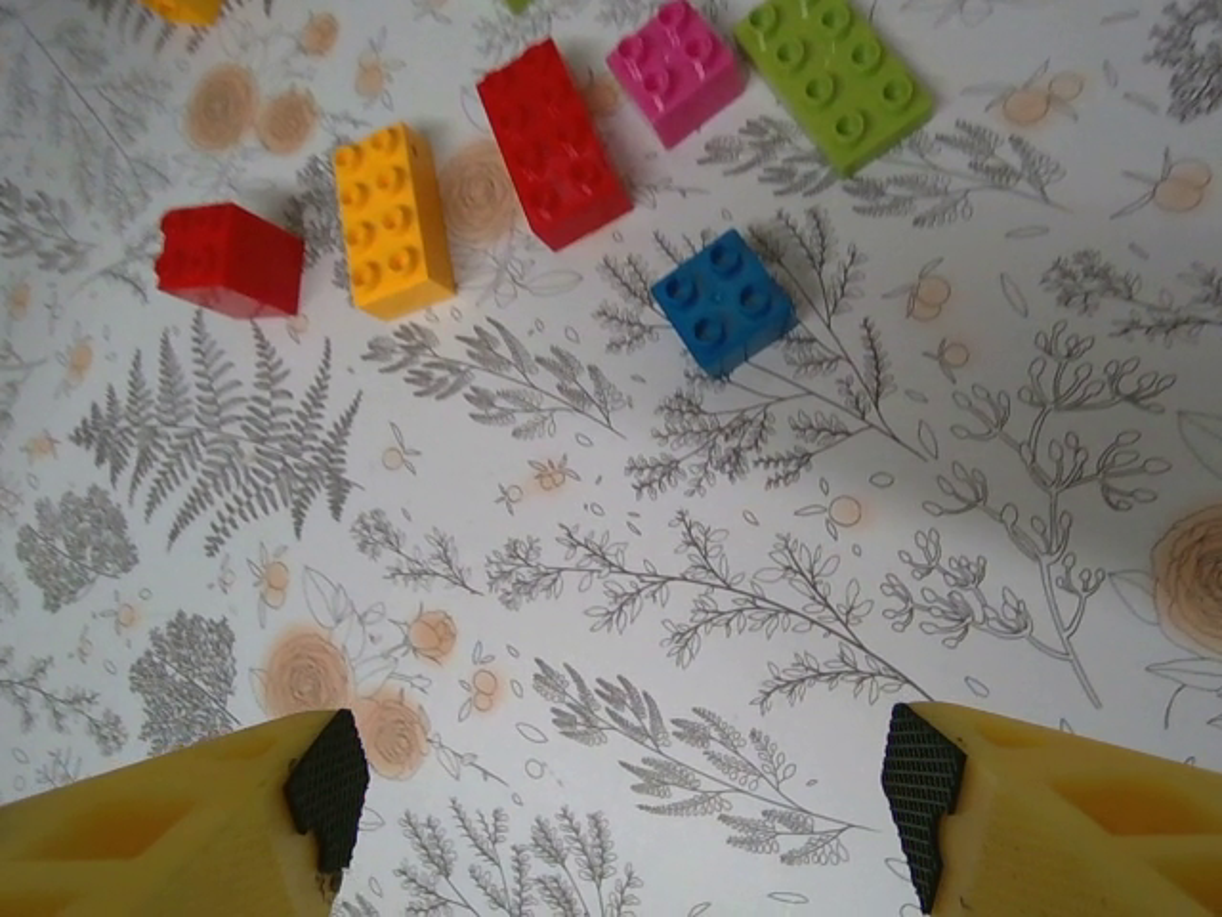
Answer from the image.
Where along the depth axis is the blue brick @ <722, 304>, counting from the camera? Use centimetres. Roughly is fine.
22

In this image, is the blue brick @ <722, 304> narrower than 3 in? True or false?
True

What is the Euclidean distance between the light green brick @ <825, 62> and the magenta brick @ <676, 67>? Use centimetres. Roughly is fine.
5

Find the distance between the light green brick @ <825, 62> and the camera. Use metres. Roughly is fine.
0.23

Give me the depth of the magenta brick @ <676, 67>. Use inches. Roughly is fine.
9

